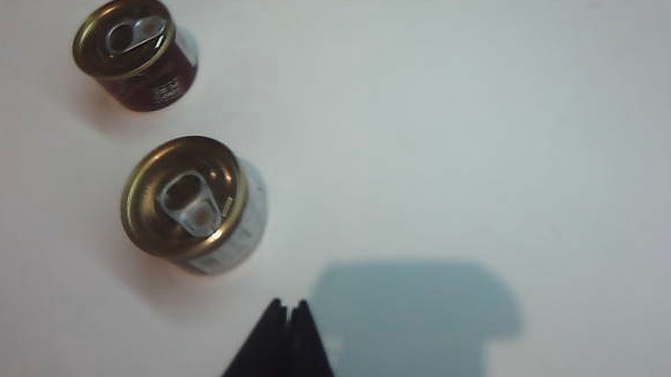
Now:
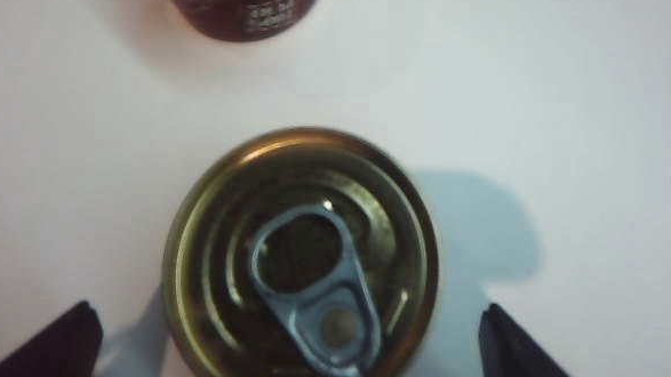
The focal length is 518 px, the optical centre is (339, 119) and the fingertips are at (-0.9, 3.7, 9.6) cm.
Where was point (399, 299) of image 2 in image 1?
[228, 200]
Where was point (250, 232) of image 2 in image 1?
[160, 189]
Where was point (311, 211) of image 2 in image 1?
[187, 174]
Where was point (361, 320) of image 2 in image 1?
[212, 212]
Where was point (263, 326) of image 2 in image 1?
[169, 225]
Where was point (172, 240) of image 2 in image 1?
[123, 197]
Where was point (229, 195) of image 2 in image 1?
[148, 175]
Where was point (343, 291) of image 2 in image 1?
[204, 203]
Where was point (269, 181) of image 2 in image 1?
[167, 166]
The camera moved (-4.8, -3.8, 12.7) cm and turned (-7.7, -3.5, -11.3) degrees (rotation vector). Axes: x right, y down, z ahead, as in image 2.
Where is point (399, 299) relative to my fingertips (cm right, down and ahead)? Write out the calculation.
In image 1: (228, 200)
Lens distortion: small
With the camera's turn undone = (228, 200) rotated by (7.7, 3.5, 11.3) degrees = (255, 110)
Disparity in y = 110 - 299 = -189 px
Pixels from centre = 110 - 119 = -9 px
Depth = (focal length * move down - pixels from centre * move ahead) / disparity = (518 * (-3.8) - (-9) * 12.7) / (-189) = (-1968.4 - (-114.3)) / (-189) = -1854.1 / (-189) = 9.8 cm
Right of the camera = (x - centre x) * depth / focal length = (399 - 339) * 9.8 / 518 = 1.1 cm
Down from the camera = (y - centre y) * depth / focal length = (299 - 119) * 9.8 / 518 = 3.4 cm
Offset = (right, down, depth) - fingertips = (1.1, 3.4, 9.8) - (-0.9, 3.7, 9.6) = (2.0, -0.3, 0.2) cm
Would the fingertips close on that exact spot? maybe
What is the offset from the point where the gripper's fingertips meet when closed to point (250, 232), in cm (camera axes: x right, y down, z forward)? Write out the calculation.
In image 1: (160, 189)
Lens distortion: small
With the camera's turn undone = (160, 189) rotated by (7.7, 3.5, 11.3) degrees = (192, 86)
Disparity in y = 86 - 232 = -146 px
Pixels from centre = 86 - 119 = -33 px
Depth = (focal length * move down - pixels from centre * move ahead) / disparity = (518 * (-3.8) - (-33) * 12.7) / (-146) = (-1968.4 - (-419.1)) / (-146) = -1549.3 / (-146) = 10.6 cm
Right of the camera = (x - centre x) * depth / focal length = (250 - 339) * 10.6 / 518 = -1.8 cm
Down from the camera = (y - centre y) * depth / focal length = (232 - 119) * 10.6 / 518 = 2.3 cm
Offset = (right, down, depth) - fingertips = (-1.8, 2.3, 10.6) - (-0.9, 3.7, 9.6) = (-0.9, -1.4, 1.0) cm
Would the fingertips close on that exact spot? no
